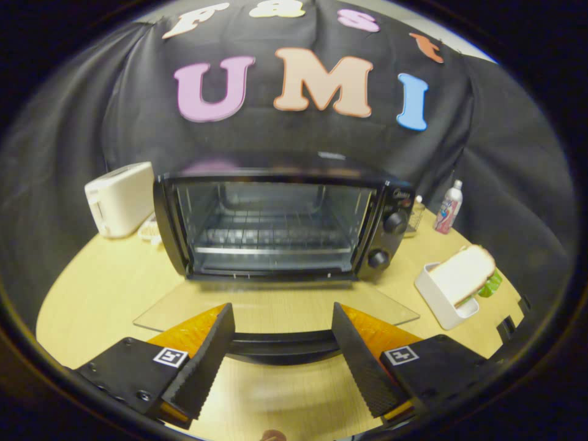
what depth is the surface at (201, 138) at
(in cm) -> 59.3 cm
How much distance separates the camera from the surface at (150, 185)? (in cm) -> 43.1 cm
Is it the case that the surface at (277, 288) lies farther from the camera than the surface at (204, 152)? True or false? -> false
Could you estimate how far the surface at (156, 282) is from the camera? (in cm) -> 27.2 cm
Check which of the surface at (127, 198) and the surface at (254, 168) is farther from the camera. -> the surface at (127, 198)
